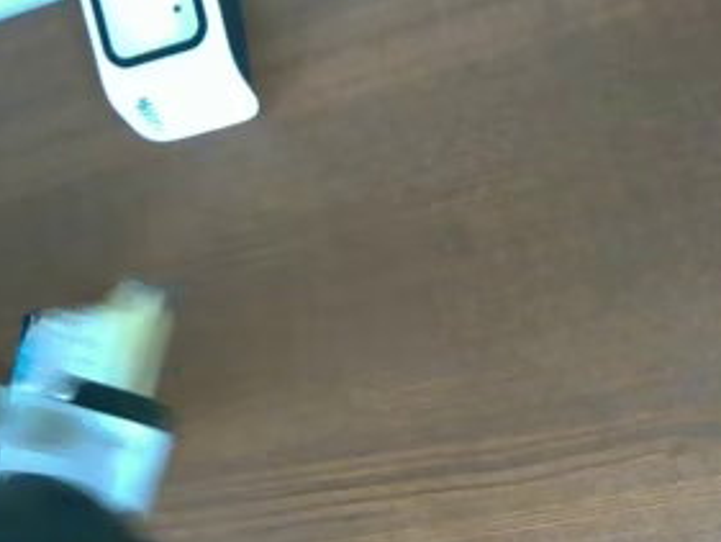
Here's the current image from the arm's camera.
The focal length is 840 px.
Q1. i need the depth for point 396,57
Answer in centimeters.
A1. 57.5 cm

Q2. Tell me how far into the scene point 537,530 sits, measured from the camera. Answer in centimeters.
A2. 46.9 cm

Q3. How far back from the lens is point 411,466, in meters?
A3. 0.500 m

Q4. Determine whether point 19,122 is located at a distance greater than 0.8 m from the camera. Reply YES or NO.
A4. NO

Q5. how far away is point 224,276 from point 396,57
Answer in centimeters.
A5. 18.7 cm

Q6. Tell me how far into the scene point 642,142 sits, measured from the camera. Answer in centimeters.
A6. 50.9 cm

